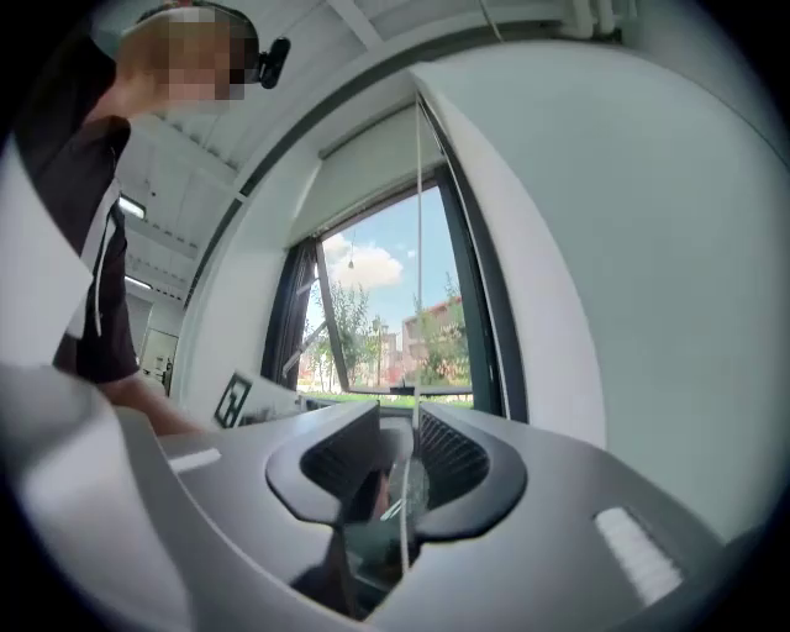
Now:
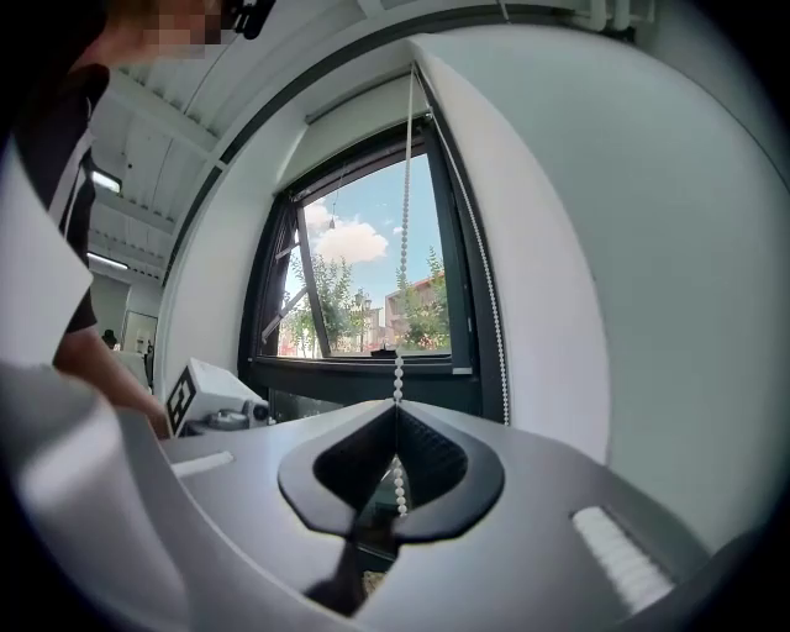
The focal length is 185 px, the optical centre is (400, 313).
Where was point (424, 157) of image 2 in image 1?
[435, 190]
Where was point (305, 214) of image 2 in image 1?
[323, 246]
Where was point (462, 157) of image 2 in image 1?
[475, 193]
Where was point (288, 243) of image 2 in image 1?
[308, 278]
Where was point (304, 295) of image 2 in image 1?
[323, 328]
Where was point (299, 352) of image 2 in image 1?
[316, 378]
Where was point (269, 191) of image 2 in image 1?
[288, 227]
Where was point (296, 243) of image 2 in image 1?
[316, 278]
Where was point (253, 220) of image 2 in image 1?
[274, 255]
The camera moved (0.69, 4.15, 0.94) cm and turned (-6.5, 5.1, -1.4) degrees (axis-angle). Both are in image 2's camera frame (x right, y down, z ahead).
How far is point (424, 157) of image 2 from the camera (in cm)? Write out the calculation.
In image 1: (435, 190)
Lens distortion: too large to triangulate
Depth ≈ 55.4 cm
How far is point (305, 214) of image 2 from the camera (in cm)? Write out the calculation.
In image 1: (323, 246)
Lens distortion: too large to triangulate
Depth ≈ 76.8 cm
